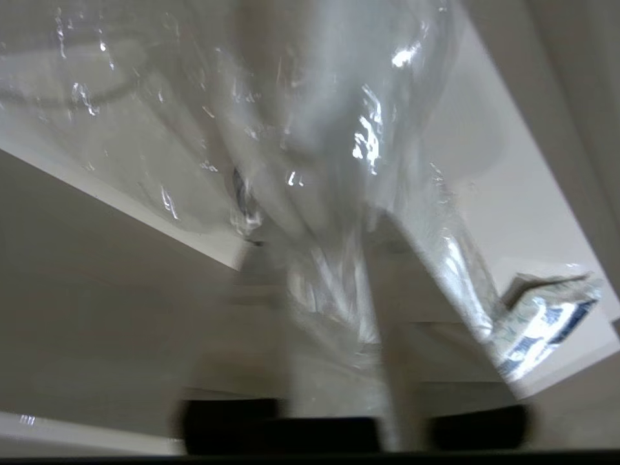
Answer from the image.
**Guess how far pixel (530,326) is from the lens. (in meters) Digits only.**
0.487

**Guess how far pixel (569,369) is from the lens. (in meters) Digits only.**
0.740

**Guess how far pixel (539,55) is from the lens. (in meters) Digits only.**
0.303

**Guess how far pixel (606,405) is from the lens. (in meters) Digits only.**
0.698

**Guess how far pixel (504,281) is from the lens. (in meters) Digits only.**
0.489

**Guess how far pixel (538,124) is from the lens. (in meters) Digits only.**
0.350

